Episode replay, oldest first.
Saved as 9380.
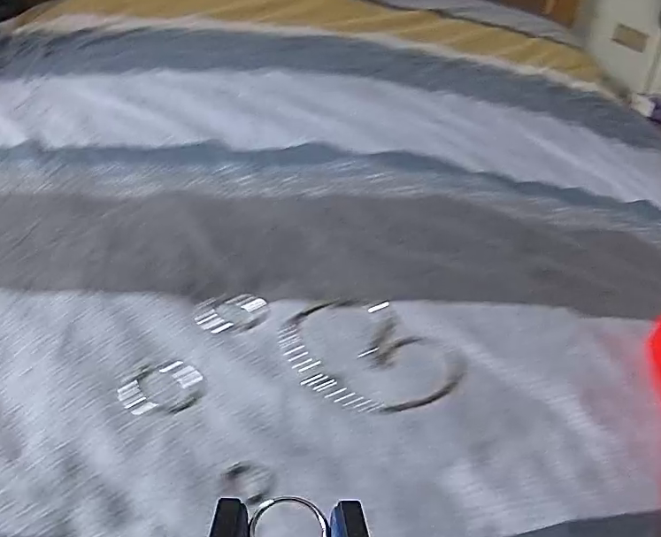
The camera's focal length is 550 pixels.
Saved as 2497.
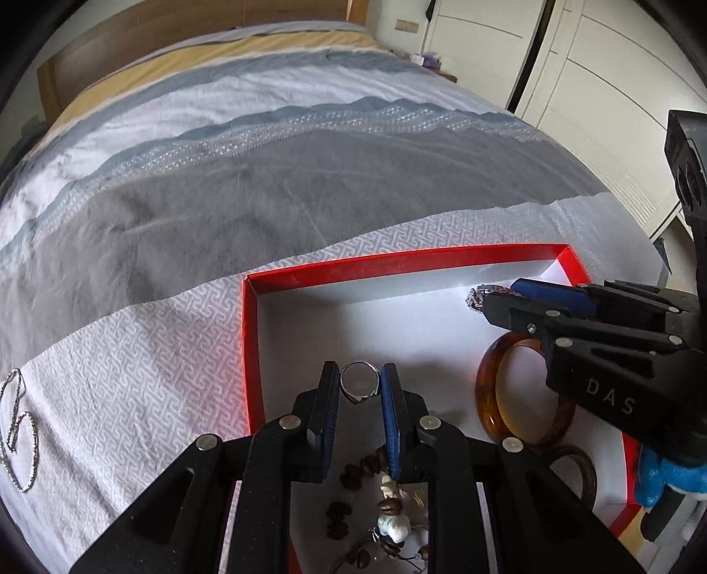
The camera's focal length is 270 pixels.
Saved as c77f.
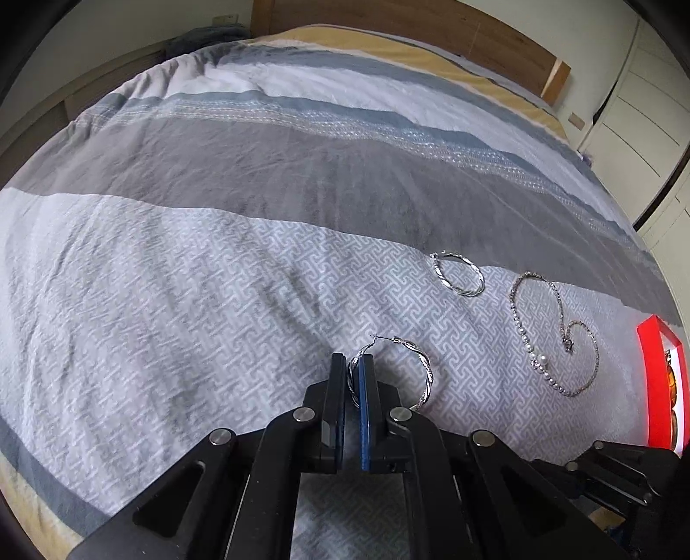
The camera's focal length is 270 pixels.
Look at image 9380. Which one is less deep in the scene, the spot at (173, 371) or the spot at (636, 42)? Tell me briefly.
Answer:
The spot at (173, 371), by the look of it.
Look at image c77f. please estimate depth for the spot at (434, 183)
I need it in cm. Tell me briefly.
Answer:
It's about 23 centimeters away.
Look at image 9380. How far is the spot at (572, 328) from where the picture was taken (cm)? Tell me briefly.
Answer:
I'd estimate 39 centimeters.
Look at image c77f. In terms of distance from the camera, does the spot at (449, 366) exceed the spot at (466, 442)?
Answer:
Yes
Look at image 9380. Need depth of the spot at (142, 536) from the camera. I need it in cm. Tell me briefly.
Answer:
Maybe 21 centimeters.
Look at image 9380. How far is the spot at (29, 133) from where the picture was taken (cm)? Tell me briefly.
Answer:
About 57 centimeters from the camera.
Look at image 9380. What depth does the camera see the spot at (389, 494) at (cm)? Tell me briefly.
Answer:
It's about 25 centimeters away.
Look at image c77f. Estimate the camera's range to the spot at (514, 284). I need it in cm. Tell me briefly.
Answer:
Estimated at 17 centimeters.
